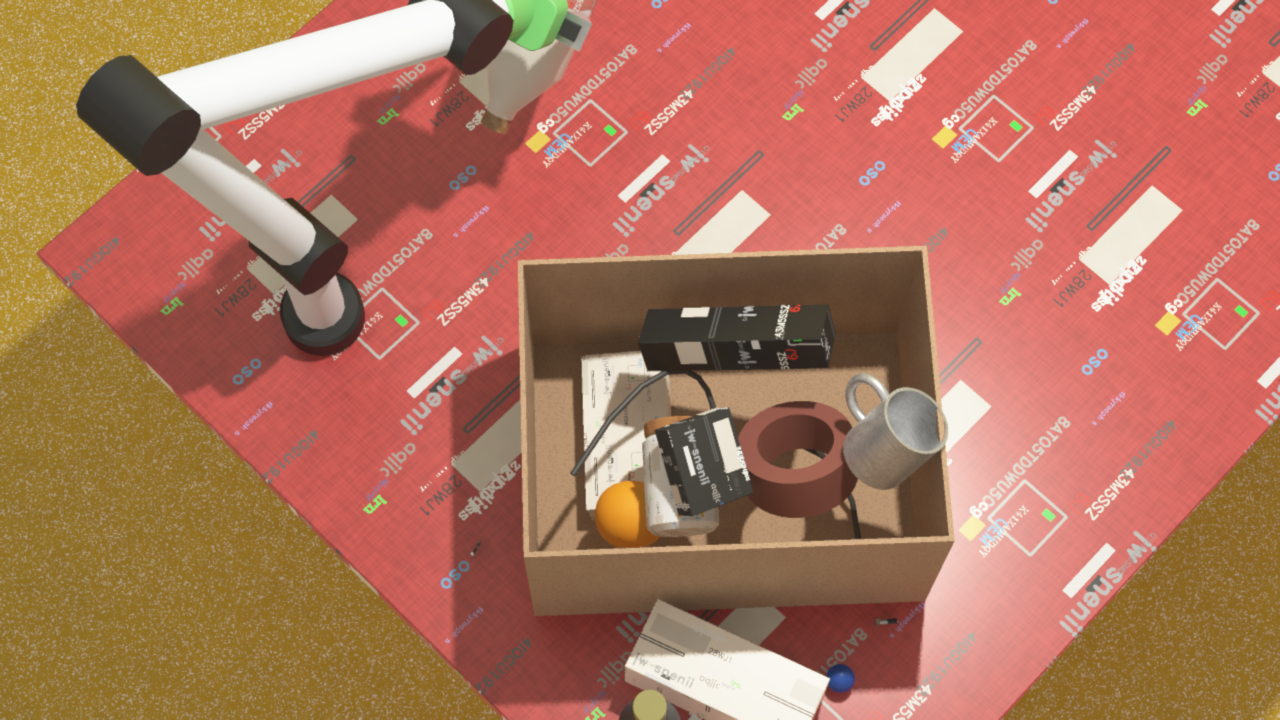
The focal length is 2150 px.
Which one is more in the foreground, the ball near 840,678 or the spot at 254,36? The ball near 840,678
Which one is more in the foreground, the spot at 662,242 or the mug near 891,434? The mug near 891,434
How far do you reckon the ball near 840,678 is from the mug near 891,434? Roughly is fine. 0.3 m
